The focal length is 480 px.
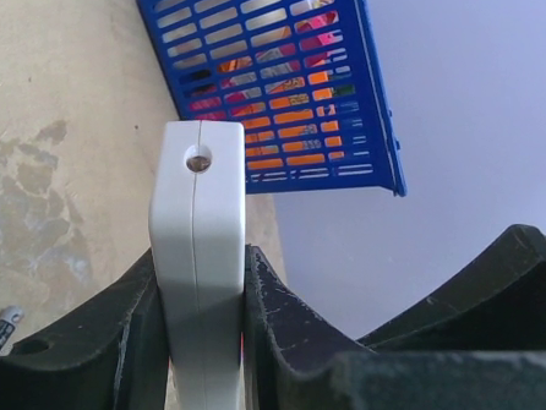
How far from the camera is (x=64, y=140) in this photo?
306 mm

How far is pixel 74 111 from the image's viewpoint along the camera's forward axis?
321 mm

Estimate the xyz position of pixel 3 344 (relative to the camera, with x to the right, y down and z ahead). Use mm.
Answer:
(-131, 68, 224)

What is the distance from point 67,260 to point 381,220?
0.605 metres

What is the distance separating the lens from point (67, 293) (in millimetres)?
287

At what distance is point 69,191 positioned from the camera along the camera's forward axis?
0.996ft

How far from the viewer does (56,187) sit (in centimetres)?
29.2

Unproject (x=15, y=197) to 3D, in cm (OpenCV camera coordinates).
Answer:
(-14.5, -0.4, 25.7)

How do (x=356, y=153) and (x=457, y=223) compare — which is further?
(x=457, y=223)

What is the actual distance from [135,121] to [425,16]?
592mm

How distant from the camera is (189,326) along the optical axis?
11.7cm

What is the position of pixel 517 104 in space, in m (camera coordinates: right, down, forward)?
(0.378, -0.157, 0.762)

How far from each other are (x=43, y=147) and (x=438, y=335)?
0.798ft

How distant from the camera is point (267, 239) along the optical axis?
739 mm

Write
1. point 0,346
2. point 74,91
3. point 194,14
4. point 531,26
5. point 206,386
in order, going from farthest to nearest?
point 531,26
point 194,14
point 74,91
point 0,346
point 206,386

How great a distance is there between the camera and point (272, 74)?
451mm

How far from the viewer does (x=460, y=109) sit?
782 millimetres

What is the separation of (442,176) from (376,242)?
5.92 inches

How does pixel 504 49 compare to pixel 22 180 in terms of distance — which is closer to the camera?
pixel 22 180

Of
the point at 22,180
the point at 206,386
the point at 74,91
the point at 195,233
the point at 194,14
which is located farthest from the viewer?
the point at 194,14

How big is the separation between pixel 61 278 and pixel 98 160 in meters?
0.096

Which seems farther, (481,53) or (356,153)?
(481,53)

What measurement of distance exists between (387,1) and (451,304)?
73.3 cm
